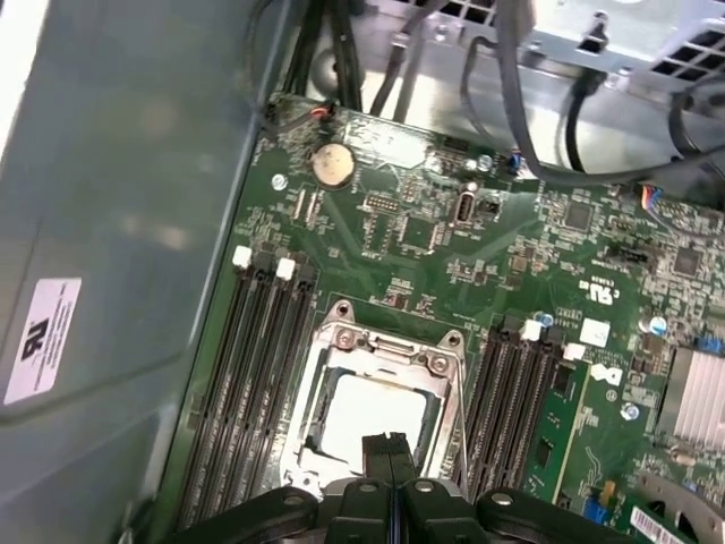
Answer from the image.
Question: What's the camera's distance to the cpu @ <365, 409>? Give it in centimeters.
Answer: I'd estimate 20.9 cm.

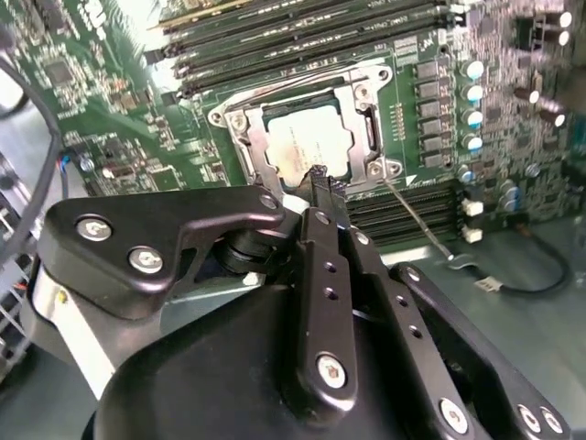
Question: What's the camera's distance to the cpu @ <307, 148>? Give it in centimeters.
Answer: I'd estimate 20.6 cm.

